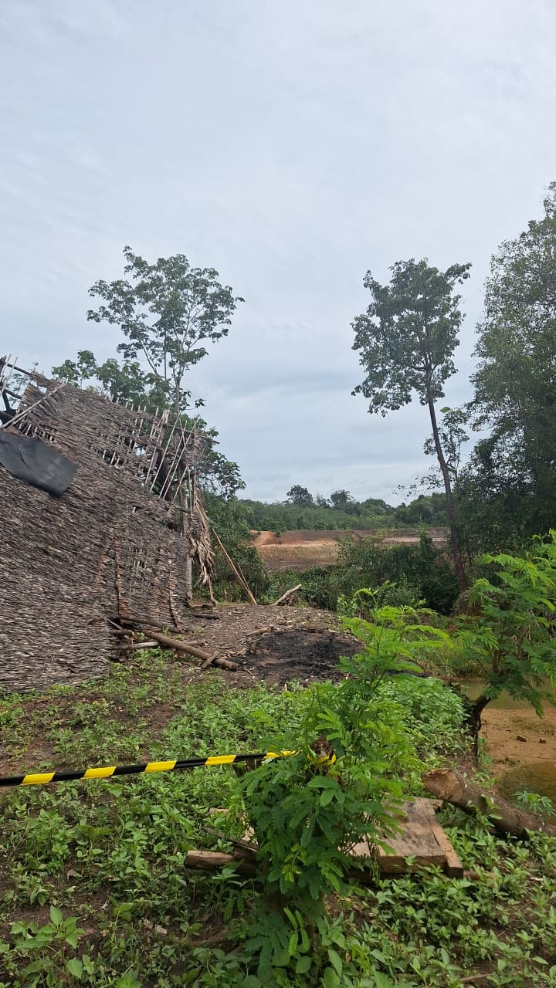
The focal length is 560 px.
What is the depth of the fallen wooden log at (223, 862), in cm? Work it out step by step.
Edge pixels: (184, 858), (256, 865)
True size ~ 36.8 cm
Apparent size = sqrt((256 - 184)**2 + (865 - 858)**2) = 72 px
Distance from the camera = focal length * true size / apparent size = 560 * 36.8 / 72 = 286.2 cm
